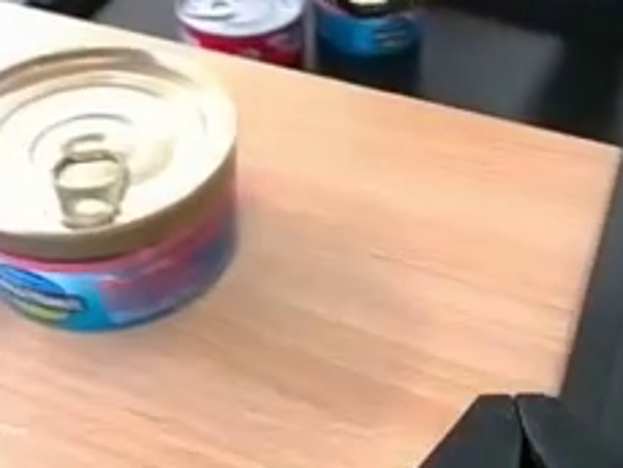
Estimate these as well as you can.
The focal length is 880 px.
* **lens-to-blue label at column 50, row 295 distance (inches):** 10.3
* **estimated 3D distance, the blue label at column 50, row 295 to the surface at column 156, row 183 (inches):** 1.7
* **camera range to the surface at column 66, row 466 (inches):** 9.4
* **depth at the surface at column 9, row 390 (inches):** 10.1
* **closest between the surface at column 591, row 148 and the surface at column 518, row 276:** surface at column 518, row 276
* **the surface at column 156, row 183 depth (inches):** 10.2
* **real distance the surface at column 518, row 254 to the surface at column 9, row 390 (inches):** 6.2
